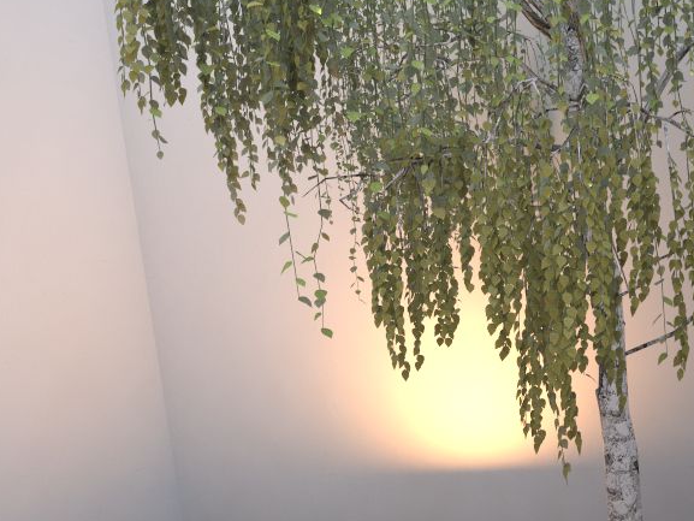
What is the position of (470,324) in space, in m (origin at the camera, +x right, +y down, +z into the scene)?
(0.44, 0.23, 3.88)

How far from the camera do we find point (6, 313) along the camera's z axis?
4329mm

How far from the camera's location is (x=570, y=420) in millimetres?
1981

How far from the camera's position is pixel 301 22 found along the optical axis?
89.3 inches

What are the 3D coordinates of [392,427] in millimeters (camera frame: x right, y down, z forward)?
(172, 659, 4128)

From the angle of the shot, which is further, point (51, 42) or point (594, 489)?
point (51, 42)

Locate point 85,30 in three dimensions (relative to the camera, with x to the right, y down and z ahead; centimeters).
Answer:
(-101, -91, 476)

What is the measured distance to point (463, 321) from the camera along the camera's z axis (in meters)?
3.90

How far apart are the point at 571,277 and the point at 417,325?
63 centimetres

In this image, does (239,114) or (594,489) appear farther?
(594,489)

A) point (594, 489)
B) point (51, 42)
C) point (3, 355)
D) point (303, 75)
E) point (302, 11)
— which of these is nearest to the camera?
point (302, 11)

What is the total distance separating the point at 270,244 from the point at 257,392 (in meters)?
0.62

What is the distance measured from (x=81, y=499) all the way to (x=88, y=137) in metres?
1.45

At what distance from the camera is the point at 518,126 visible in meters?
2.09

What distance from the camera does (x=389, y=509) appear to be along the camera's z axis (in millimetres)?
4164

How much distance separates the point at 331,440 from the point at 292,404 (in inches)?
9.1

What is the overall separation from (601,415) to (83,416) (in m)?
2.34

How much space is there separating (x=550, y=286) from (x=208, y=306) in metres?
2.93

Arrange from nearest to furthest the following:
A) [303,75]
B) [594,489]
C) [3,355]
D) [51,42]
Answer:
[303,75] < [594,489] < [3,355] < [51,42]

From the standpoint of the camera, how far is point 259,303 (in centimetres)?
448

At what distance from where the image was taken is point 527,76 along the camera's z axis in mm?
3571

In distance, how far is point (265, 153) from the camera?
14.4ft

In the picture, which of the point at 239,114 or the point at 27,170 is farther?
the point at 27,170
